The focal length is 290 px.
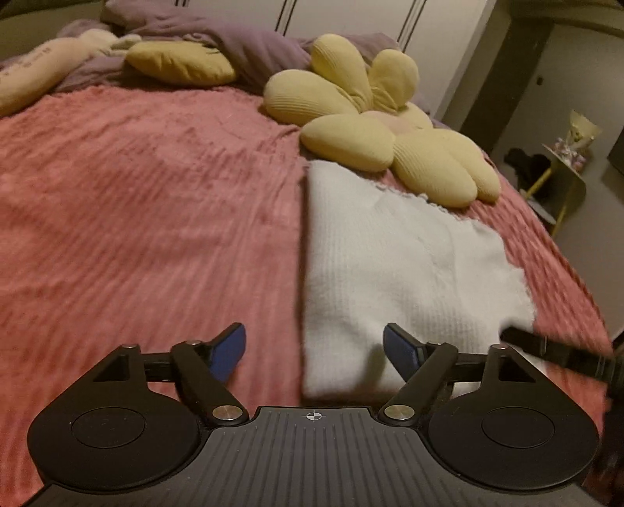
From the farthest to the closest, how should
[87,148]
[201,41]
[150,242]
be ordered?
1. [201,41]
2. [87,148]
3. [150,242]

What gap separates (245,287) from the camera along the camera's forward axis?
219 mm

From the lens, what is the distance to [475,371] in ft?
0.281

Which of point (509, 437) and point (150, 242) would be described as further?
point (150, 242)

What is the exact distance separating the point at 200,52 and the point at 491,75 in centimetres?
381.4

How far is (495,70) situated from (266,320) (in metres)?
4.105

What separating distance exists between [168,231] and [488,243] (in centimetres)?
36.2

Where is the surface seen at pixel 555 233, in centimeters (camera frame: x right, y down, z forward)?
(182.1, -17.9, 162.1)

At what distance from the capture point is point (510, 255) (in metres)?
0.377

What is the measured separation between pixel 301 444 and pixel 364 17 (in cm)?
216.0

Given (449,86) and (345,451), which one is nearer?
(345,451)

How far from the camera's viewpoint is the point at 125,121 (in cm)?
36.6

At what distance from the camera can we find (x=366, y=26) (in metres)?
1.472

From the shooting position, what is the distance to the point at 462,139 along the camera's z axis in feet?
1.918

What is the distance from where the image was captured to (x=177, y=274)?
21.4 centimetres

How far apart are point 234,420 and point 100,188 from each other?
310mm

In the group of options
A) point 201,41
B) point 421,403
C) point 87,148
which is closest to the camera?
point 421,403

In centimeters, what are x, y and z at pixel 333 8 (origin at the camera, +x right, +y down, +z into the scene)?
(13.9, -163.8, 140.2)

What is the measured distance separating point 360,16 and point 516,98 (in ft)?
6.803

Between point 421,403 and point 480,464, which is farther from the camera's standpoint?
point 421,403

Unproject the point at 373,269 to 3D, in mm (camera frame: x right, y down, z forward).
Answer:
(40, 8, 192)

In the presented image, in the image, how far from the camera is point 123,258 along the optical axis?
21.0cm

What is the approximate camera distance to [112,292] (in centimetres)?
18.2
